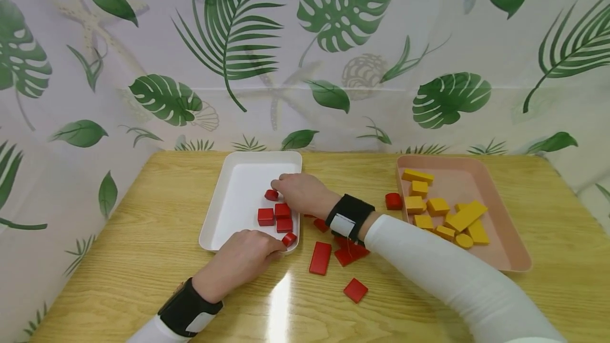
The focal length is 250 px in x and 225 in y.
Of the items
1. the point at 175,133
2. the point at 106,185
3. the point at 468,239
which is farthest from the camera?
the point at 175,133

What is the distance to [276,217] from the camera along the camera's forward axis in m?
0.503

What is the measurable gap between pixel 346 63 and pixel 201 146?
0.441 meters

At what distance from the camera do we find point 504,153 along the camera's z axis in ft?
2.009

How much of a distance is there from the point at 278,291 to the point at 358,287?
136 mm

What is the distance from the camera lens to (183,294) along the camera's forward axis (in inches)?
13.11

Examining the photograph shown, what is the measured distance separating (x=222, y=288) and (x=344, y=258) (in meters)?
0.222

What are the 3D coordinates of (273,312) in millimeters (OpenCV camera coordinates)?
(-39, 258, 405)

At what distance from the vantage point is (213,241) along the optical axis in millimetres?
493

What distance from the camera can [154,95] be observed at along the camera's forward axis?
53.5cm

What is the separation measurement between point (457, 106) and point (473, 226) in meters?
0.264

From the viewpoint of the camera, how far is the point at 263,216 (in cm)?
49.9

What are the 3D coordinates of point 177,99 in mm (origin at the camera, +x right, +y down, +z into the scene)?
(-263, -174, 543)

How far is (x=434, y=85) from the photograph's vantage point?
1.550ft

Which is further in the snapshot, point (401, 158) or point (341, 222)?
point (401, 158)

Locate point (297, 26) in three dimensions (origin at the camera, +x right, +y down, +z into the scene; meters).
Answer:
(0.001, -0.260, 0.400)

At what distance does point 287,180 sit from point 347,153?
260 millimetres

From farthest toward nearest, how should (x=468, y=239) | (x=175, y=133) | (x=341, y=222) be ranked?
(x=175, y=133) > (x=468, y=239) > (x=341, y=222)

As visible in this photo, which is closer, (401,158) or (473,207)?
(473,207)

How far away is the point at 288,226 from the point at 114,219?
390 millimetres

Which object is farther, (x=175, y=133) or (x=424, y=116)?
(x=175, y=133)

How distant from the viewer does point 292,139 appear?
0.619m

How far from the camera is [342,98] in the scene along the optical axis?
0.505 m
